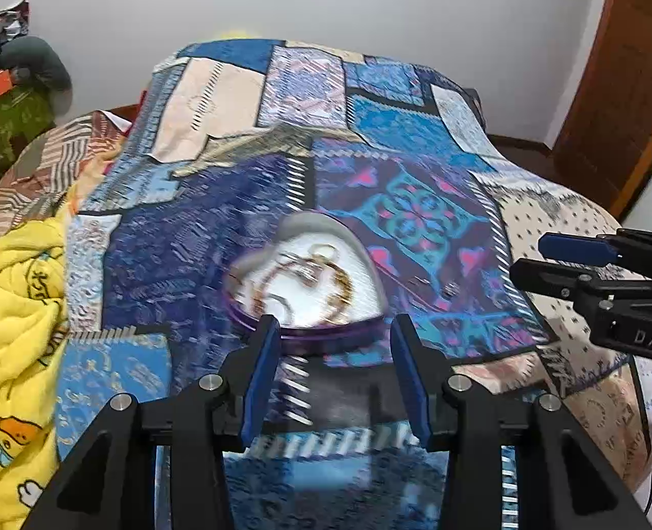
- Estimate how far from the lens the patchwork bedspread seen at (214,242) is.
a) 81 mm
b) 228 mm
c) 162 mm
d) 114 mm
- b) 228 mm
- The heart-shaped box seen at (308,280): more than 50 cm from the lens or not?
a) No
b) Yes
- a) No
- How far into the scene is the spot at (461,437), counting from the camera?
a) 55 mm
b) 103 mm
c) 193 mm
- a) 55 mm
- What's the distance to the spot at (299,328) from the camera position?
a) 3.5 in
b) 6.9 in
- b) 6.9 in
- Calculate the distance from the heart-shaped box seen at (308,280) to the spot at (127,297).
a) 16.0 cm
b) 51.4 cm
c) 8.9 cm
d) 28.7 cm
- a) 16.0 cm
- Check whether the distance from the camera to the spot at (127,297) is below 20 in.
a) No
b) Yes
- b) Yes
